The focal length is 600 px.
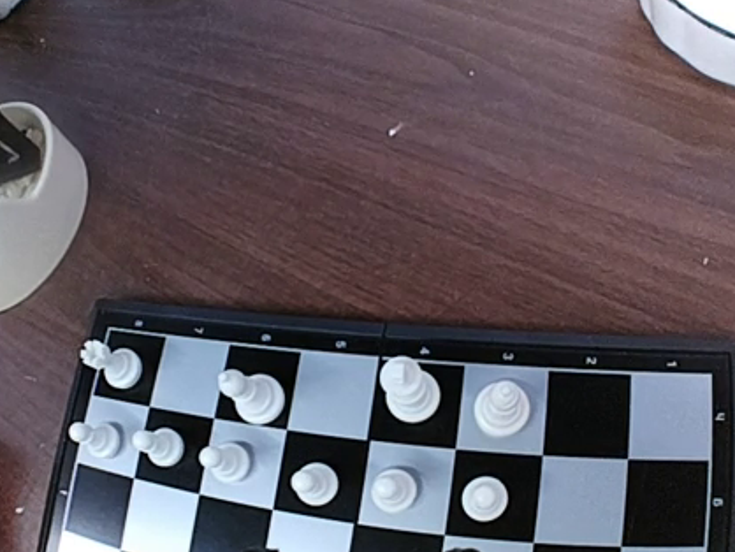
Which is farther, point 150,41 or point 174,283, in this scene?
point 150,41

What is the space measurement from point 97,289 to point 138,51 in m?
0.172

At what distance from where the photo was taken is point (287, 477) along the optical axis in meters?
0.216

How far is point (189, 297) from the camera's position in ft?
0.898

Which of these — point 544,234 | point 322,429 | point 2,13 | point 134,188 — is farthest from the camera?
point 2,13

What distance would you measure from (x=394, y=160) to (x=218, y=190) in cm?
9.1

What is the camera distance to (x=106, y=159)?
323mm

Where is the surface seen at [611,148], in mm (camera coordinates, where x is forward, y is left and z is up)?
(261, -115, 59)

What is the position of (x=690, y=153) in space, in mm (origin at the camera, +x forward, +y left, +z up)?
(252, -154, 57)

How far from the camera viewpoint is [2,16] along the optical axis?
419 mm

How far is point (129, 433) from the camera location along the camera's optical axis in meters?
0.234

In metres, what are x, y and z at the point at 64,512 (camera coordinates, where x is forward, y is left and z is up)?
(0.225, 0.132, -0.105)

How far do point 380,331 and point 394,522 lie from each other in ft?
0.243

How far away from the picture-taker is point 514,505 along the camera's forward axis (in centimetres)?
19.6

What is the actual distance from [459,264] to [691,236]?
0.347 feet

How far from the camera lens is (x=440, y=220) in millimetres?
264

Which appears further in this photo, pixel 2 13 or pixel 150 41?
pixel 2 13

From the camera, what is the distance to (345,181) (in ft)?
0.927

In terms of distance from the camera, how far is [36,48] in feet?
1.292

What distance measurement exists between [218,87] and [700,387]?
0.290 m

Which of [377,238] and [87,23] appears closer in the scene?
[377,238]

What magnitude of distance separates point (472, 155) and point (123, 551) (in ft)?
0.767

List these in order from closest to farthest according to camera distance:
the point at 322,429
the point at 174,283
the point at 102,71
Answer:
the point at 322,429, the point at 174,283, the point at 102,71
